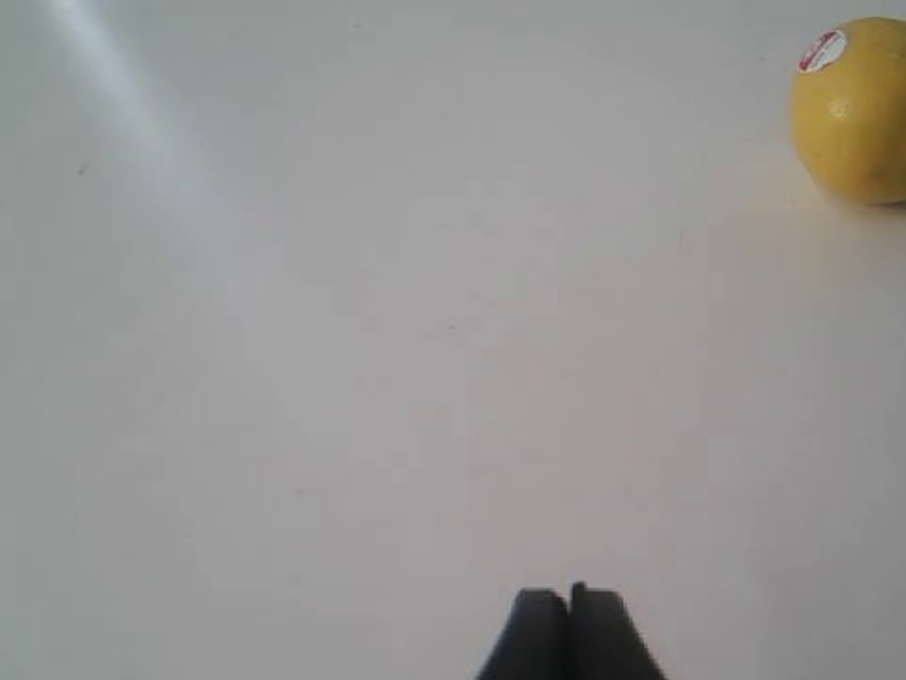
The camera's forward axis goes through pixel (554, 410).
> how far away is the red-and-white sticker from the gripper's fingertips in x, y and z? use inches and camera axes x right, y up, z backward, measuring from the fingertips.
(3.4, 5.9, -7.2)
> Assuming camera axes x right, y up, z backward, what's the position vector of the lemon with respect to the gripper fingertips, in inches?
(3.9, 5.1, -6.6)
